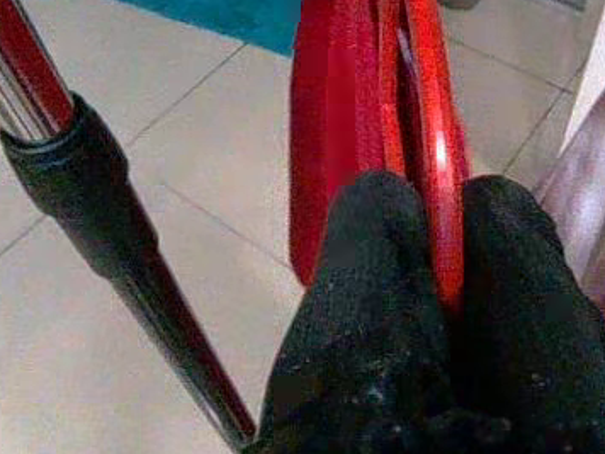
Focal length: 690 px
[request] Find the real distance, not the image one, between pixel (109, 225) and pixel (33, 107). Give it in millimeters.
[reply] 56
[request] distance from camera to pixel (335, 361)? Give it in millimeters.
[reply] 63
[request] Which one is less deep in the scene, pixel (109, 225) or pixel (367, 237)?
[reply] pixel (367, 237)
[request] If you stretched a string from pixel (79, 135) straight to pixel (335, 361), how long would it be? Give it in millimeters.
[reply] 162
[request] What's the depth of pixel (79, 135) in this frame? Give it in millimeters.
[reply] 205
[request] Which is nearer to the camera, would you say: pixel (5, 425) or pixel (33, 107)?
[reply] pixel (33, 107)
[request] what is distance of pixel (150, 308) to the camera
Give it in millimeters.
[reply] 285
